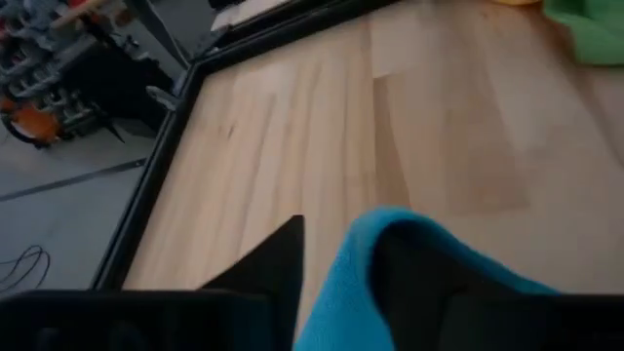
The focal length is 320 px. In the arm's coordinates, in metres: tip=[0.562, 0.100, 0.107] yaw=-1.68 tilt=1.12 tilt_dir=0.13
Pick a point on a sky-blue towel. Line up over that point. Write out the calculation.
Sky-blue towel: at (363, 255)
Going straight down, the gripper lands at: (411, 316)
Error right in the picture ≈ 0.006 m, ignoring height (the point only appears left of the landing spot because of the viewpoint)
Error up in the picture ≈ -0.007 m, ignoring height (the point only appears above the landing spot because of the viewpoint)
Picture right, in the arm's axes = (cos(yaw), sin(yaw)) = (cos(-1.68), sin(-1.68)) = (-0.109, -0.994)
Picture up, in the arm's axes = (-sin(yaw), cos(yaw)) = (0.994, -0.109)
Move = error right × picture right + error up × picture up = 0.006 × (-0.109, -0.994) + (-0.007) × (0.994, -0.109) = (-0.008, -0.005) m
New position = tip + move = (0.562, 0.100) + (-0.008, -0.005) = (0.554, 0.095) m
Length of the move = √((-0.008)² + (-0.005)²) = 0.009 m
Already lined up (within 0.02 m)? 0.009 < 0.02, so yes
